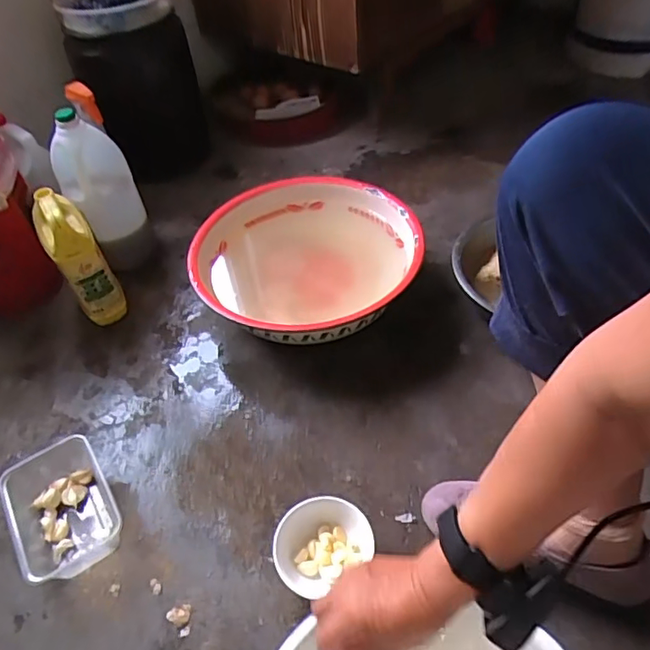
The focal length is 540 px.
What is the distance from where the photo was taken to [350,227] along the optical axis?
3.030 ft

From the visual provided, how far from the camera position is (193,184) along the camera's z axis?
3.856 ft

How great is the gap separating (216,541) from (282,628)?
0.425 ft

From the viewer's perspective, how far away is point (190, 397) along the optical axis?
791 millimetres

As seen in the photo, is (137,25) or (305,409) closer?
(305,409)

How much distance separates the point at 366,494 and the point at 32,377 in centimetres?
55.6

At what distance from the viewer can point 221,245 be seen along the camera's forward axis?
911 mm

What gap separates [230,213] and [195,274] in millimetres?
156

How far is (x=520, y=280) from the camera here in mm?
399

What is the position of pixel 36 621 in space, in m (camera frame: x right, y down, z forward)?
(-0.321, 0.330, 0.601)

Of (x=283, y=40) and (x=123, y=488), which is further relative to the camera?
(x=283, y=40)

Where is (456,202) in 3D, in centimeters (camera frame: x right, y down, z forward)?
(25.0, -23.2, 102.2)

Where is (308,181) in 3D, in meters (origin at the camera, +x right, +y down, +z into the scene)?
(-0.029, -0.252, 0.946)

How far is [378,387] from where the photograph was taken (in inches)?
30.80

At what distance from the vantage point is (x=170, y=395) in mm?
794

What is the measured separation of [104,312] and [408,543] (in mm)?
577

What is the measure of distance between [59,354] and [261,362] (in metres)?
0.333

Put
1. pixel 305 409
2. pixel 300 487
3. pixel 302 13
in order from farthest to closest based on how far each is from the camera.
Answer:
pixel 302 13, pixel 305 409, pixel 300 487

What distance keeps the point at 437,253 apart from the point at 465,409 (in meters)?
0.319

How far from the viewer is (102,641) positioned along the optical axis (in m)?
0.582

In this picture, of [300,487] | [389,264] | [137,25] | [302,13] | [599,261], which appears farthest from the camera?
[302,13]

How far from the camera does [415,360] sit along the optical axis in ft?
2.647

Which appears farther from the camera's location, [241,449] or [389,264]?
[389,264]
